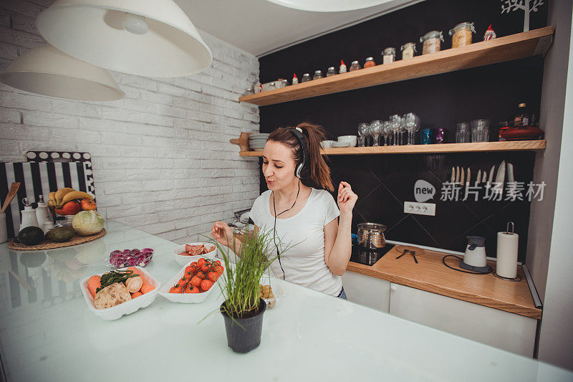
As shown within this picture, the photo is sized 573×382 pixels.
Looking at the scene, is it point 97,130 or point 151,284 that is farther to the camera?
point 97,130

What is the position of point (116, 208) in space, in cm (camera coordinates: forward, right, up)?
(193, -126, -13)

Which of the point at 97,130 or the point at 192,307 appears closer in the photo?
the point at 192,307

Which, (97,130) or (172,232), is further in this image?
(172,232)

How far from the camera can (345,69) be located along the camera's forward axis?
82.6 inches

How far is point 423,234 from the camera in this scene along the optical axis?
2043 millimetres

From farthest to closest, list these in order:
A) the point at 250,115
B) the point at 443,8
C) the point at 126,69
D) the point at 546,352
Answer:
1. the point at 250,115
2. the point at 443,8
3. the point at 546,352
4. the point at 126,69

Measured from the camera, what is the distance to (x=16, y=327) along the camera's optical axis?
64cm

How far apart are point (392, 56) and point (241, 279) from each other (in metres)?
1.90

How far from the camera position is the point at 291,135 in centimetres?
141

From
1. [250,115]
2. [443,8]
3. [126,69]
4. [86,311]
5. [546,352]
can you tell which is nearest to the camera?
[86,311]

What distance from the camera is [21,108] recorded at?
1.52 m

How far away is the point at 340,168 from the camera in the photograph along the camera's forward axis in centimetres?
249

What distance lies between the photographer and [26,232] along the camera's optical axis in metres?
1.25

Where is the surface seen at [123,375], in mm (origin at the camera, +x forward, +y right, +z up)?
(518, -325, -368)

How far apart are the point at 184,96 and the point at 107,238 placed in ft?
4.64

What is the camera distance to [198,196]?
2.50 meters

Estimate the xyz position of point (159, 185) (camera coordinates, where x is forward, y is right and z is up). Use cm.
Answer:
(220, -107, 4)

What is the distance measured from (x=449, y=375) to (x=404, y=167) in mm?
1797

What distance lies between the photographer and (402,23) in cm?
203

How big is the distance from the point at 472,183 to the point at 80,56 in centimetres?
223

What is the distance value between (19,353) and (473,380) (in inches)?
36.8

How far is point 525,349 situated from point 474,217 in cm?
83
